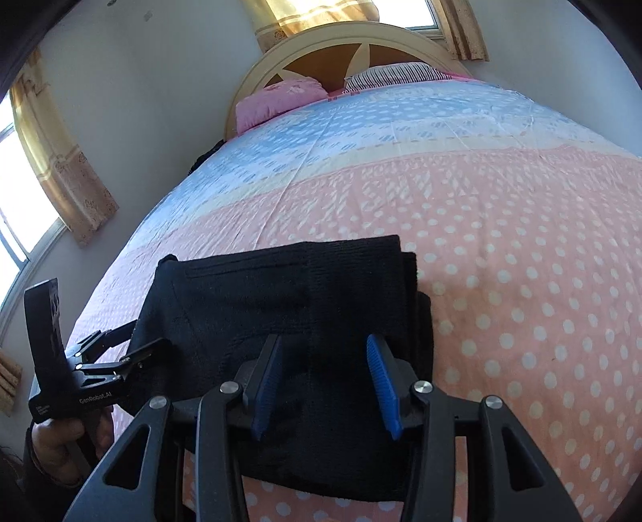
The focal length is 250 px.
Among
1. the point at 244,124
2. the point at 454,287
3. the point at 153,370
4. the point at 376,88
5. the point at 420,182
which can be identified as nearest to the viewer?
the point at 454,287

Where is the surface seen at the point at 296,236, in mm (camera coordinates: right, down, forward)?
(-30, -45, 273)

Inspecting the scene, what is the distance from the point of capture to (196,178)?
2.805ft

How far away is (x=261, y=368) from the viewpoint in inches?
3.48

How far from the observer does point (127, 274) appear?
0.46 metres

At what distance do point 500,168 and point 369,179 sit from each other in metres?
0.18

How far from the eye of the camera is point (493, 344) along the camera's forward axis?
0.12 metres

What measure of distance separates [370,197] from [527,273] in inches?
7.51

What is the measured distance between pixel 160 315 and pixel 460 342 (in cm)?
25.8

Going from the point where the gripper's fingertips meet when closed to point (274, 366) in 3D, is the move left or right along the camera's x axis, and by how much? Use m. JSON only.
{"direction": "left", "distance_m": 0.021}

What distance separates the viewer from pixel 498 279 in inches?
5.41

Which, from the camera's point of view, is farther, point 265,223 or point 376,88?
point 376,88

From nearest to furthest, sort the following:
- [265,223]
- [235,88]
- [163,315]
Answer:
[163,315] < [265,223] < [235,88]

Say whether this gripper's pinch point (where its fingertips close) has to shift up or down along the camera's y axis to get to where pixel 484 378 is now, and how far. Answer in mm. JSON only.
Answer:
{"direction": "down", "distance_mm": 20}

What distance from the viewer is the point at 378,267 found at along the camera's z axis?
12.9cm

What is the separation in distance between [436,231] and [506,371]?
0.422ft

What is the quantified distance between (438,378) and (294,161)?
479 millimetres

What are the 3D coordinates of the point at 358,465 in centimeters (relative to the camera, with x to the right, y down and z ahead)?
(1.7, 9.0, 9.1)

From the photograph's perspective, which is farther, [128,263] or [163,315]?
[128,263]

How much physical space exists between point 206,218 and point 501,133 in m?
0.59

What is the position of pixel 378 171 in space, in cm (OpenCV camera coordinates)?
(7.7, -14.8, 32.0)

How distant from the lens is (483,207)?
0.629 ft

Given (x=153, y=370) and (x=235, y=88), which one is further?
(x=235, y=88)

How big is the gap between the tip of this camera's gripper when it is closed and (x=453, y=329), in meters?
0.08

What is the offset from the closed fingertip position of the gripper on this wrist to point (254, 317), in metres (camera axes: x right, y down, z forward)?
(-0.049, -0.008, 0.036)

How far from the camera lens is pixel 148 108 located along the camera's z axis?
1366mm

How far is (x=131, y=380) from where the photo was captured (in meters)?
0.13
